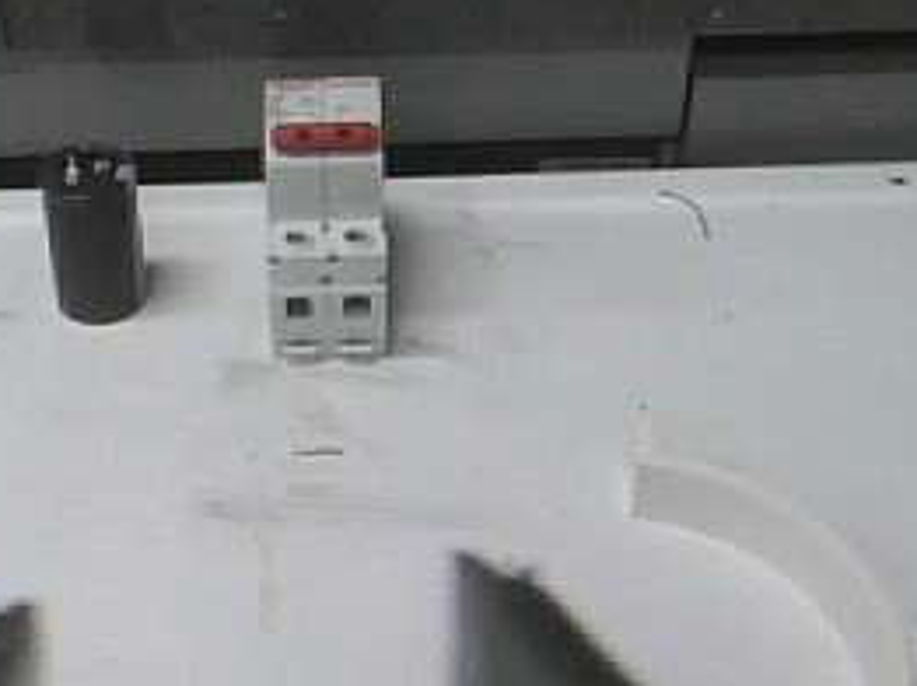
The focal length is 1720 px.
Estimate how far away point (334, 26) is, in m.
0.56
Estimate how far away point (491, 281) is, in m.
0.55
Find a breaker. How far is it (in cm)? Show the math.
Pixel: (320, 124)
Endpoints: (321, 82), (330, 355)
Span in pixels = √((330 − 321)² + (355 − 82)²) = 273 px
True span ≈ 8.3 cm
Depth = focal length × true span / span in pixels = 1720 × 8.3 / 273 = 52.3 cm
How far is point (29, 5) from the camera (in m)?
0.56
